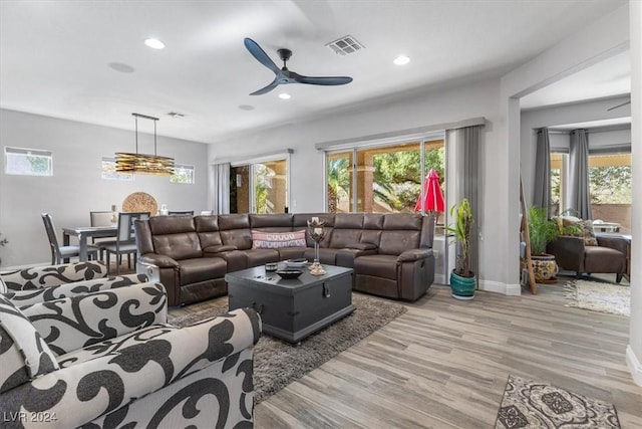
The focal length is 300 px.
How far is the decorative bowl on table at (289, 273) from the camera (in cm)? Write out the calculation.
Edge pixels: (276, 274), (302, 274)
True span ≈ 23.7 cm
Span in the image = 302 − 276 = 26 px
Distance = focal length × true span ÷ span in the image = 300 × 23.7 ÷ 26 = 273.5 cm
